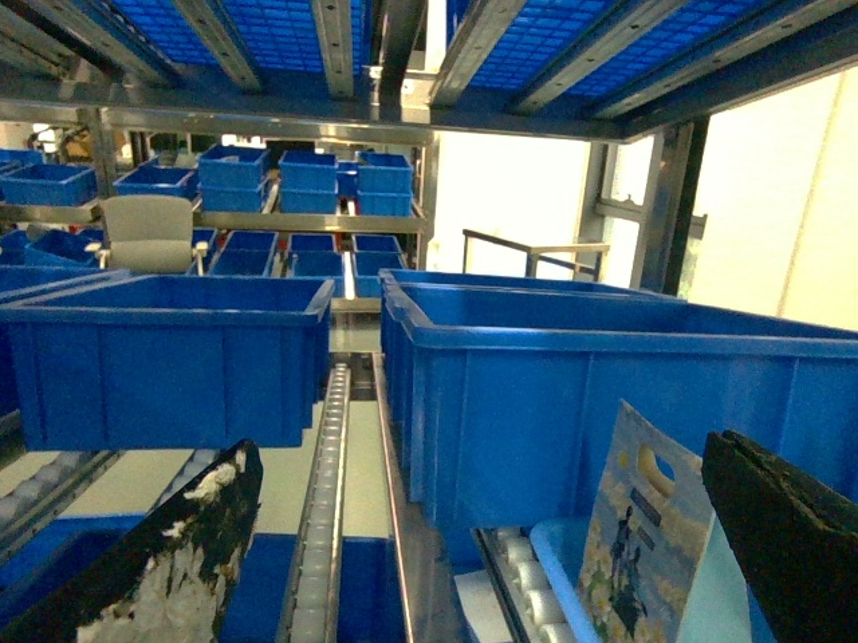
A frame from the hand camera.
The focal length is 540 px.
Depth aside, aligning with the flower gift bag needs a move of 11 cm to the right and 19 cm down.
